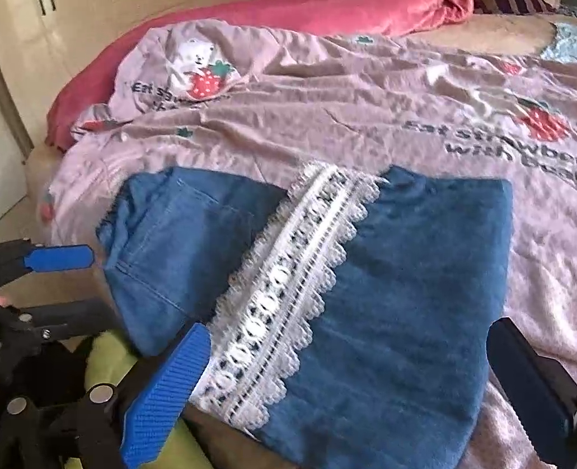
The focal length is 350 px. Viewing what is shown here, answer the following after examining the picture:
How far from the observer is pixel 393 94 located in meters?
0.418

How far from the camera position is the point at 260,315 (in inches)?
8.38

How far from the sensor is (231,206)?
302 mm

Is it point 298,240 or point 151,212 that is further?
point 151,212

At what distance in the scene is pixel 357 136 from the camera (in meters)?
0.372

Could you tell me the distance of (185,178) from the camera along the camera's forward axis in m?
0.317

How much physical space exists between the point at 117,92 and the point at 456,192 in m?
0.599

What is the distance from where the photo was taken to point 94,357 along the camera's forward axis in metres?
0.223

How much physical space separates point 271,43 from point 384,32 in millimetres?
346

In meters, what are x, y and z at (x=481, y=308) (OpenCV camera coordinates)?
(0.108, 0.043, 0.171)

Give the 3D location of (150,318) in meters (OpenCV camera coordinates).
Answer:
(-0.108, 0.063, 0.246)

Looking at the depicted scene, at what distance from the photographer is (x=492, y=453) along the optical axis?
123 mm

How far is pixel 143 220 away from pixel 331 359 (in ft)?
0.659

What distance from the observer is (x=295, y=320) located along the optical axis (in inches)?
8.14

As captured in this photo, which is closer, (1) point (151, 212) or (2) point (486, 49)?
(1) point (151, 212)

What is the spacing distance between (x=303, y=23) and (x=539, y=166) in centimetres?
64.7

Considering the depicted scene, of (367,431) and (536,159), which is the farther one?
(536,159)

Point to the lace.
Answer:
(284, 286)
